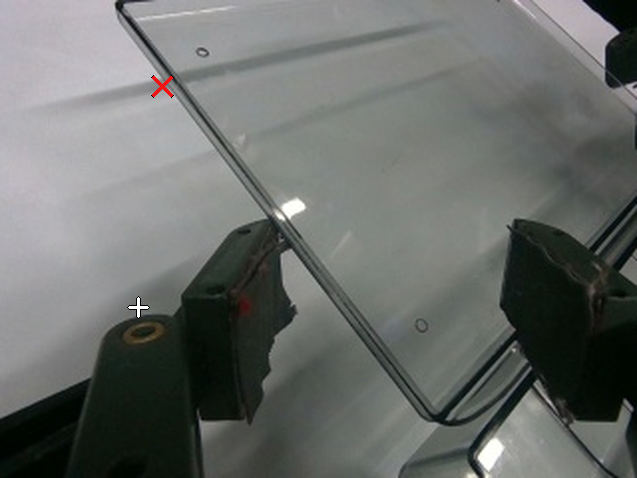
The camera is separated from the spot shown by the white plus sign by 12 centimeters.
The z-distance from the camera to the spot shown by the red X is 16 centimeters.
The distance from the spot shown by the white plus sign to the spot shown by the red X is 9 centimeters.
